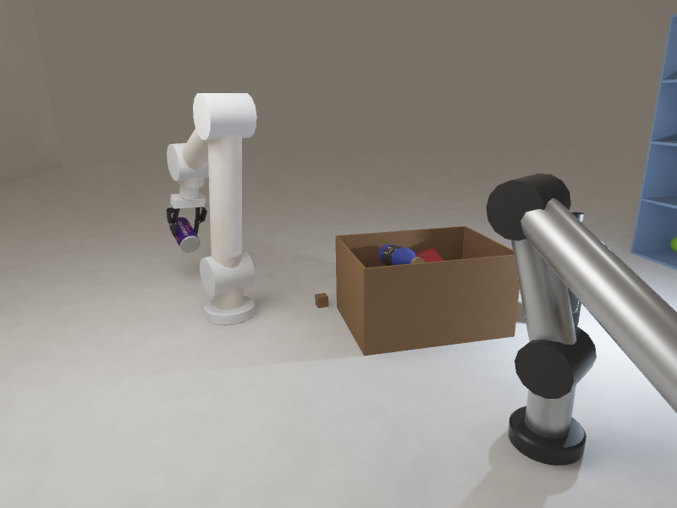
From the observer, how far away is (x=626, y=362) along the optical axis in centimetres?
109.6

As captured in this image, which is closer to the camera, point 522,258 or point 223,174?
point 522,258

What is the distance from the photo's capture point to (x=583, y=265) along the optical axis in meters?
0.618

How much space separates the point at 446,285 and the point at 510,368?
0.765 feet

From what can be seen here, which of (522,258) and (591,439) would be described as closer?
(522,258)

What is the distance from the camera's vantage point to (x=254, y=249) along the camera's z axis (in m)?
2.022

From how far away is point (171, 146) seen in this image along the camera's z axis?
139.5 centimetres

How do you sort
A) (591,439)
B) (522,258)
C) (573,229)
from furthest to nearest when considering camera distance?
1. (591,439)
2. (522,258)
3. (573,229)

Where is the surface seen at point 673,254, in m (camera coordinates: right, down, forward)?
(1.280, 0.002, 1.833)

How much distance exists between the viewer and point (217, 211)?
122.6cm

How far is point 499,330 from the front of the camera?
1.212 metres

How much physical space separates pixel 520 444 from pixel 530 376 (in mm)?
128

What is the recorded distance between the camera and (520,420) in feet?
2.782

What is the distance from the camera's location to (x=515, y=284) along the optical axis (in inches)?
46.60

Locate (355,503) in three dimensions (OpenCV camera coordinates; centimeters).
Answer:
(2.5, 37.5, 72.1)

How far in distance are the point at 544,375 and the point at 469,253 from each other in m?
0.689

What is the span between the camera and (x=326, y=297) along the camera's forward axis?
4.655 ft

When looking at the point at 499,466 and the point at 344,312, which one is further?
the point at 344,312

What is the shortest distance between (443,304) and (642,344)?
631 mm

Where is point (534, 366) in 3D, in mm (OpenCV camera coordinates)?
(315, 180, 771)

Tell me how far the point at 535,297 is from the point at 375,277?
15.90 inches

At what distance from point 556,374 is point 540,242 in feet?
0.715

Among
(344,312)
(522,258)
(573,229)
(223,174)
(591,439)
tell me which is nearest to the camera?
(573,229)
